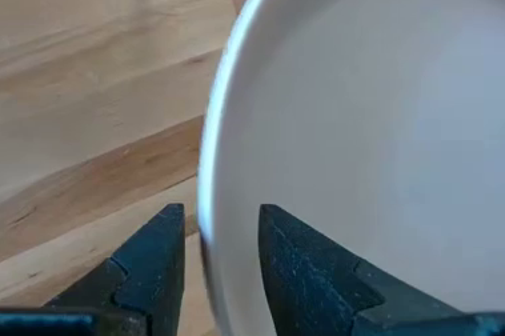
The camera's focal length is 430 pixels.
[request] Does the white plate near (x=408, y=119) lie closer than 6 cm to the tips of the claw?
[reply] no
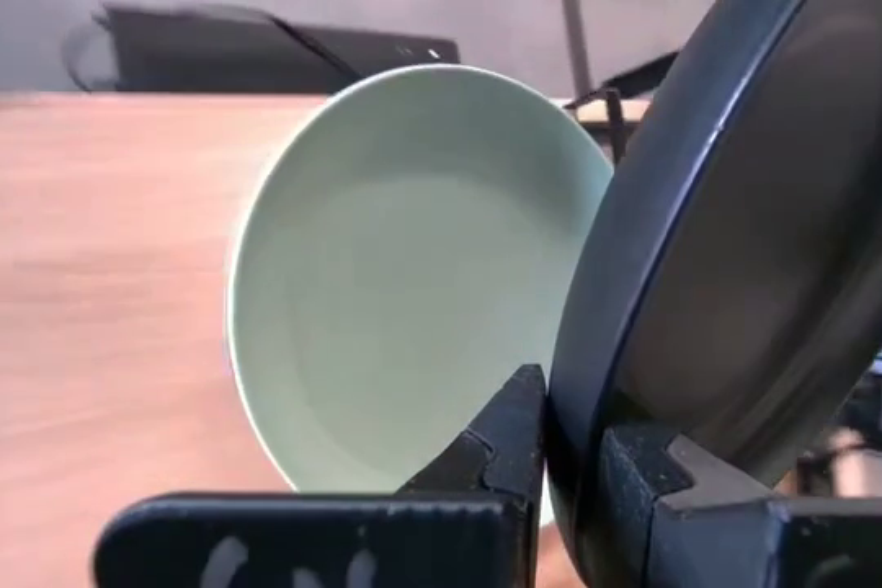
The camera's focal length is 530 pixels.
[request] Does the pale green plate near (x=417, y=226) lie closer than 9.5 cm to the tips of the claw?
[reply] no
